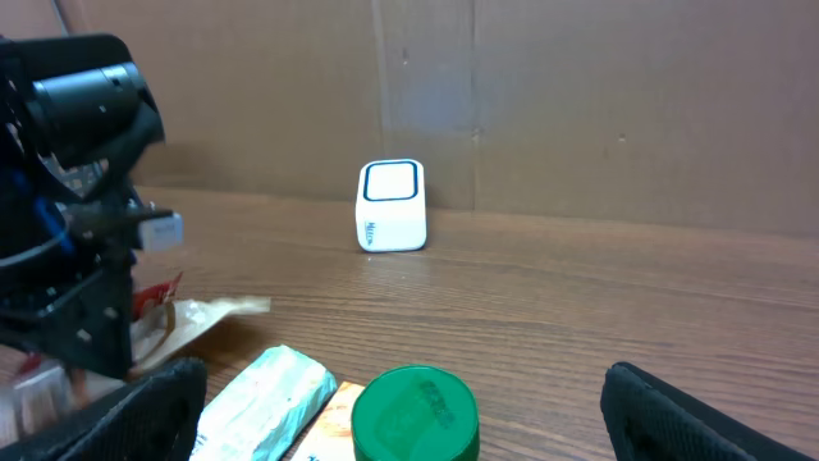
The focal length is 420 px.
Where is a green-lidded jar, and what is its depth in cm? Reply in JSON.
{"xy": [416, 405], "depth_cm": 21.6}
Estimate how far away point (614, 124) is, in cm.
52.7
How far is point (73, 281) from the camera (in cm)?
25.5
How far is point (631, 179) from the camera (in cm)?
54.7
